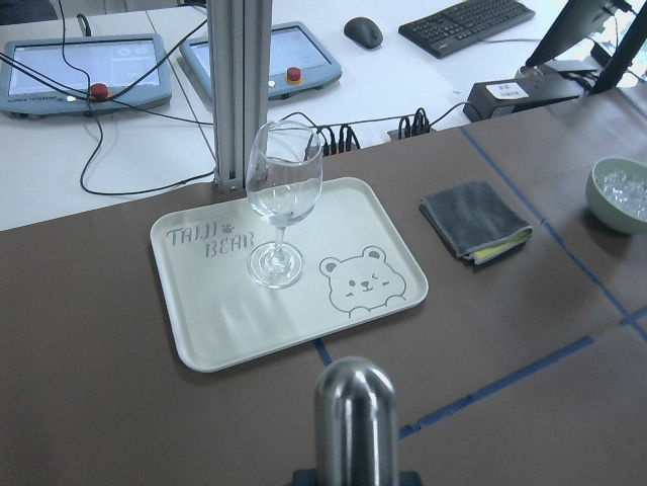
camera-to-spot at (592, 89) minus camera-to-spot at (427, 366)?

52.6 centimeters

Less than 100 centimeters between the lens and the spot at (630, 420)? Answer yes or no.

Yes

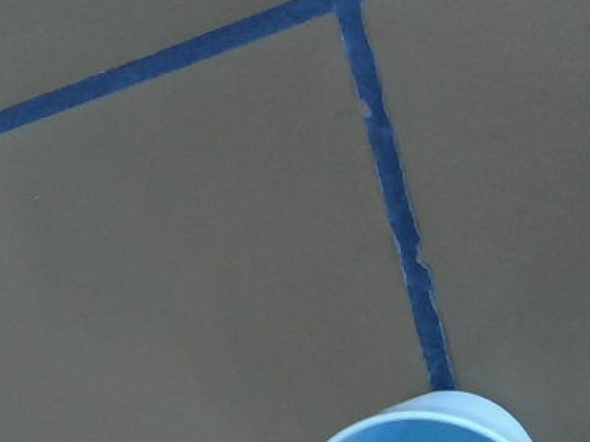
Less than 70 centimeters between the lens and the spot at (390, 247)? Answer yes or no.

Yes

